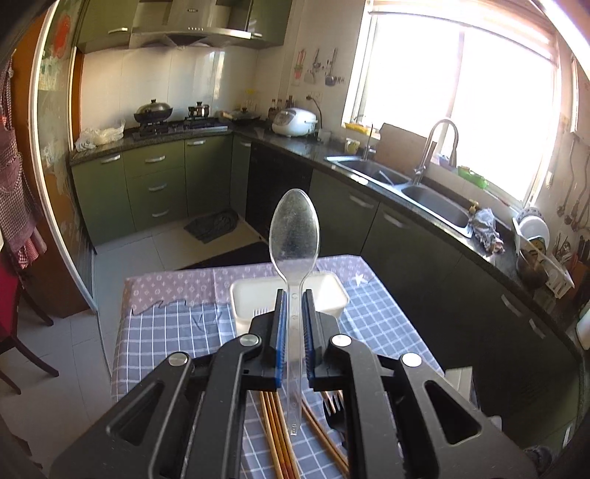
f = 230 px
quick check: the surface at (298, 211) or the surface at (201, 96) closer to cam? surface at (298, 211)
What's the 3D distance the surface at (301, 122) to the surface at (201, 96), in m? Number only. 1.05
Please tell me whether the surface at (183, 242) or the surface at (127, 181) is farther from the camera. surface at (183, 242)
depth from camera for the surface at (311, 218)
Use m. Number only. 0.14
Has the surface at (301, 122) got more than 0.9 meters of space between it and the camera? yes
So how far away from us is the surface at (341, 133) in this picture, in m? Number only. 1.53
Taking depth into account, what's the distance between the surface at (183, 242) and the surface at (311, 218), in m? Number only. 1.73
